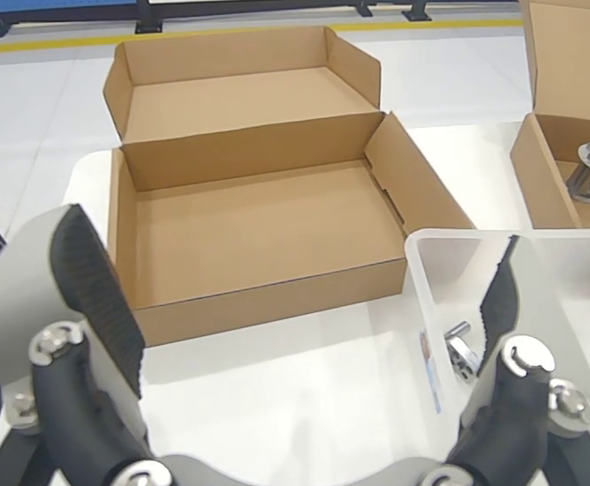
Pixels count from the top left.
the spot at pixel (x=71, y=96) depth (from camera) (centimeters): 159.2
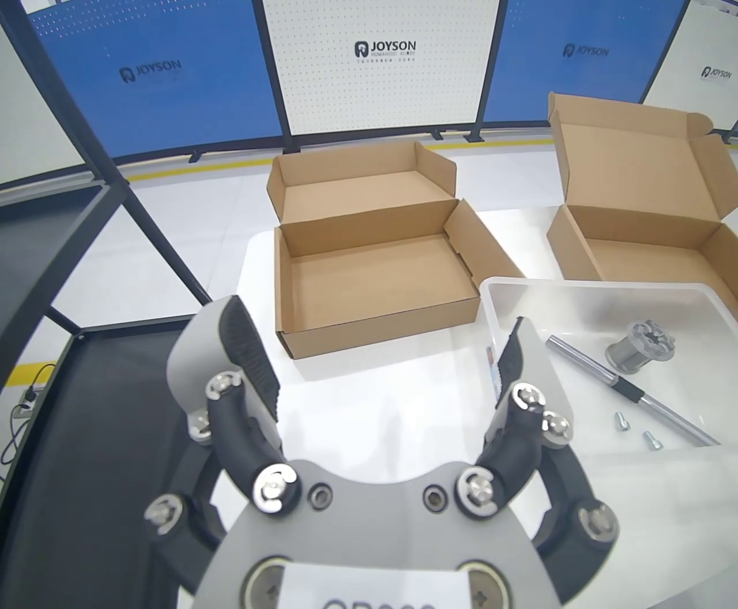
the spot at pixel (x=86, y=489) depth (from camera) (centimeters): 42.4
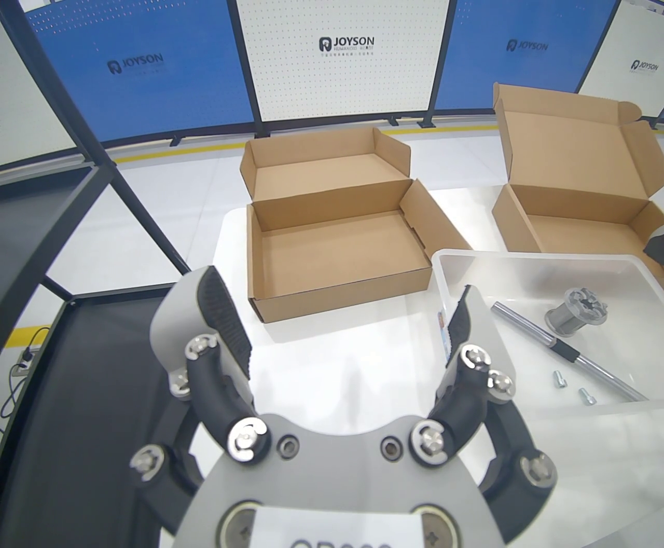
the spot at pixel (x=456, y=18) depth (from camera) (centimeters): 152.0
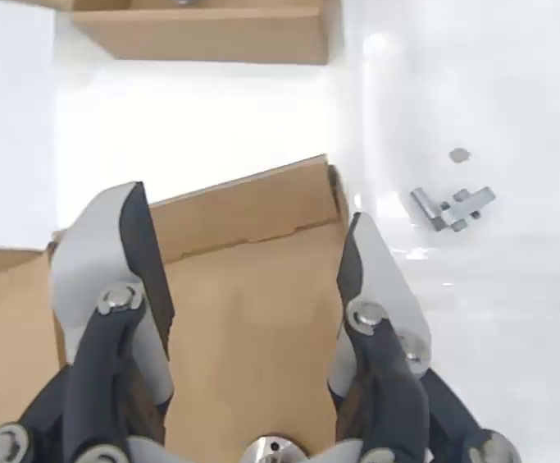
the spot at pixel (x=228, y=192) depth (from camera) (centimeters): 21.8
